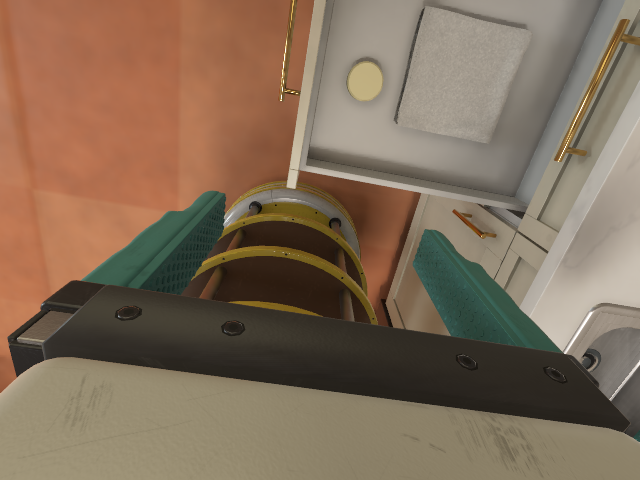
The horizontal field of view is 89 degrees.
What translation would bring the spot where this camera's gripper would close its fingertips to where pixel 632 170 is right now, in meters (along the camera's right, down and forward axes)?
(0.420, -0.089, 0.258)

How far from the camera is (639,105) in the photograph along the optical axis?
16.50 inches

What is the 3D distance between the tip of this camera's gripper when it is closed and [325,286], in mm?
621

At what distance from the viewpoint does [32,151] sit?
4.313 ft

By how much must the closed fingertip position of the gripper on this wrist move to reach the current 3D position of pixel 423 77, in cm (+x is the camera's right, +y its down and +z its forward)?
(19.4, -30.3, 43.8)

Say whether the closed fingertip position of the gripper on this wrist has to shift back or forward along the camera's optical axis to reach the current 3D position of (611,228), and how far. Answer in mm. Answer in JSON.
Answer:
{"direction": "forward", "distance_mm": 293}

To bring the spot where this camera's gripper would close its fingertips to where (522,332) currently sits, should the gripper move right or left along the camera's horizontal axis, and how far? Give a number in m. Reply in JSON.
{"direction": "right", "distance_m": 0.063}

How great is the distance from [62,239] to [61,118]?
0.535 metres

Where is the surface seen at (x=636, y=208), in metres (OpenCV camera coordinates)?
(0.449, -0.045, 0.466)

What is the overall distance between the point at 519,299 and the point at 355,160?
433 millimetres

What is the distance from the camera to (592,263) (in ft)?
1.648

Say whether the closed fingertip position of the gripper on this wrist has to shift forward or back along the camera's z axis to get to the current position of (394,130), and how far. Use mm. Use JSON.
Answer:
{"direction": "forward", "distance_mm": 510}

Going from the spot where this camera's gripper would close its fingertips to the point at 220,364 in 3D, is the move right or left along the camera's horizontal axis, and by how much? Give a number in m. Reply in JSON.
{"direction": "left", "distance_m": 0.020}

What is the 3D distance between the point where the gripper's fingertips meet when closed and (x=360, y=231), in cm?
129.3

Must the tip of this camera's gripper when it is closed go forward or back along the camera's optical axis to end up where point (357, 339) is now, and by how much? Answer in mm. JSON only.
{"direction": "back", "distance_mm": 114}

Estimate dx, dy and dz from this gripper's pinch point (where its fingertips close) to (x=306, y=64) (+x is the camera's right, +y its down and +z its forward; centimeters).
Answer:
(-2.5, -28.7, 36.2)

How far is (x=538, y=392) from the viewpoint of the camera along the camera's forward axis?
67mm

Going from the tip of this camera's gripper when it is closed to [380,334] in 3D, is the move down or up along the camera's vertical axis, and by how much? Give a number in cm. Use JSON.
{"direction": "down", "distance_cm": 2.7}

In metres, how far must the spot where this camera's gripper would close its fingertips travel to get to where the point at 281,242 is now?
0.822

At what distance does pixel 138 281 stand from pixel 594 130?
27.32 inches
